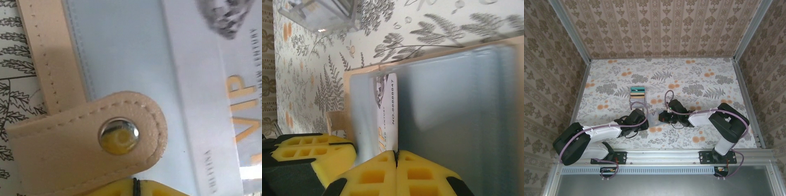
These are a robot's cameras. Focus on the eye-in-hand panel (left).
**What is the distance that the fingertips are from the VIP card located at (234,86)? Round it.**
about 6 cm

**Which way should you move, and how far in each direction, so you point directly at the card holder located at (114,44)? Round it.**
1 cm to the left / 5 cm up

**What forward advance puts the fingertips level with the card holder located at (114,44)? Round it.**
about 2 cm

